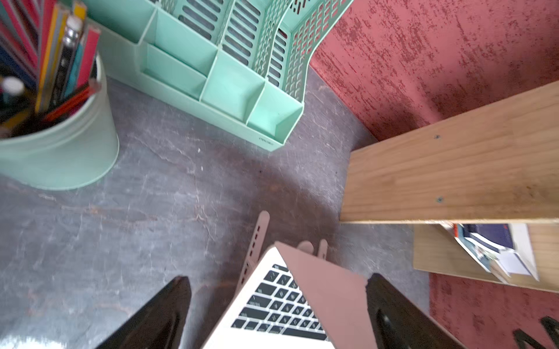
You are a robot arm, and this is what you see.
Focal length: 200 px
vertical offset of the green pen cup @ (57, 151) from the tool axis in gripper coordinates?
It's 3.8 centimetres up.

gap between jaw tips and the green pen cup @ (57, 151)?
17.5 centimetres from the fingertips.

